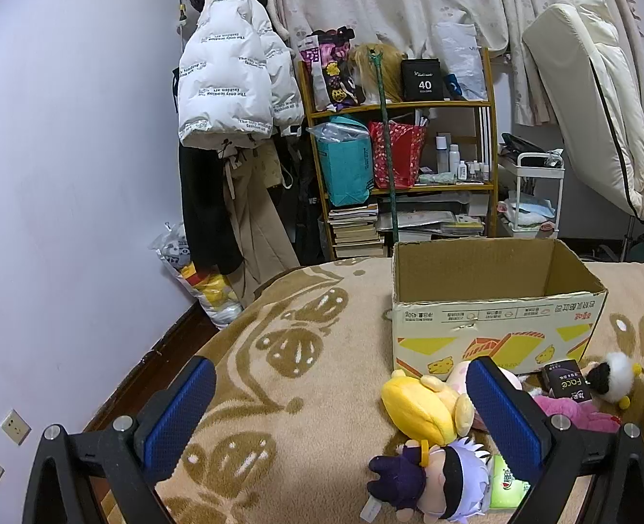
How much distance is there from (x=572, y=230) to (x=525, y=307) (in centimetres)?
148.9

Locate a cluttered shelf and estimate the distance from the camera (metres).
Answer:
(403, 150), 1.000 metres

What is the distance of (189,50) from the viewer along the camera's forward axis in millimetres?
659

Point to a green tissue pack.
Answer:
(507, 489)

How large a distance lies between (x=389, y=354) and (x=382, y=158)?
2.778 feet

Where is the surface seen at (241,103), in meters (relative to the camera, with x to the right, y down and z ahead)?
(-0.226, -0.436, 0.715)

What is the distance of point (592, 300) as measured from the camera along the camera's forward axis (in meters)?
0.210

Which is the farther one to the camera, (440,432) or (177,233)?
(177,233)

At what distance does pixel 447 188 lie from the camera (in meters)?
1.022

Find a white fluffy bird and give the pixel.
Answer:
[613, 378]

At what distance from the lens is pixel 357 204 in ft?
3.703

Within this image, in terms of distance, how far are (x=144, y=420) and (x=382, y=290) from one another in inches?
18.08

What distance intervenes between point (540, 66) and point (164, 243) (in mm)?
1661

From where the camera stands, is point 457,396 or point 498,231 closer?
point 457,396

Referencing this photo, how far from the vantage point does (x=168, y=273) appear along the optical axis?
1113 mm

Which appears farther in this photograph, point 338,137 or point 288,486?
point 338,137

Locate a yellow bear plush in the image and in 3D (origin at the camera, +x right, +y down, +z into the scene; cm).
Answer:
(425, 406), at (7.9, 11.2, 20.1)

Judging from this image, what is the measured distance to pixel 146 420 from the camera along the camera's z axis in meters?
0.064

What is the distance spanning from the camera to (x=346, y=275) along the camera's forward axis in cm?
57.6

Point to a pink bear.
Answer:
(572,411)

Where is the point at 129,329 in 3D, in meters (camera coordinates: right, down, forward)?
(-0.727, 0.243, 0.929)

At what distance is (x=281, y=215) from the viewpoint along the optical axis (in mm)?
1216
